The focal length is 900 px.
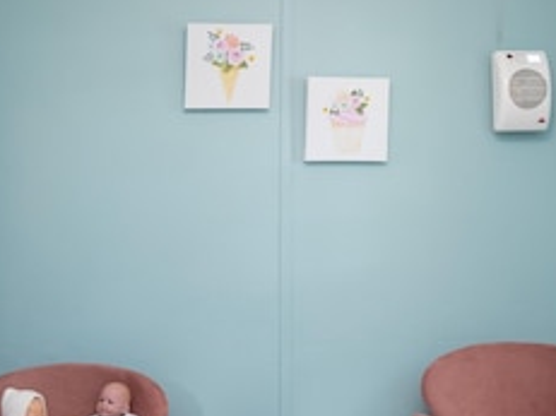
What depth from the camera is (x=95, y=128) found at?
3572 millimetres

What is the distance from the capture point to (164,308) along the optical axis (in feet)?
11.6

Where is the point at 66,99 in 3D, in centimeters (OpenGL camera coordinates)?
(-75, 38, -357)

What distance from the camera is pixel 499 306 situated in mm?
3598

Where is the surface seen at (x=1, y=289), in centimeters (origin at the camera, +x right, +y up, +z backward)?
(-99, -31, -350)

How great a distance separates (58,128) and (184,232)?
58 cm

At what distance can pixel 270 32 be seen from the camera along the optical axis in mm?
3577

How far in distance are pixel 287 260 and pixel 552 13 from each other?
149 centimetres

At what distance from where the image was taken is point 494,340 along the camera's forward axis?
358cm

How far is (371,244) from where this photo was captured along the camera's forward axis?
3584 mm

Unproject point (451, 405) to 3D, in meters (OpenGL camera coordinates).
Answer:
(0.63, -0.72, -3.20)

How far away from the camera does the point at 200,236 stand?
140 inches

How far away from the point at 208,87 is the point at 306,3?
507mm

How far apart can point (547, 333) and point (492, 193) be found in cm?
63

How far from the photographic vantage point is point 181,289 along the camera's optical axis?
355 centimetres

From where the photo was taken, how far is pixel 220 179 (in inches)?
141

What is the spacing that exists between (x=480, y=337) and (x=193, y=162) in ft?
4.34

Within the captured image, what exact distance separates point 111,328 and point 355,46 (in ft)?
4.69
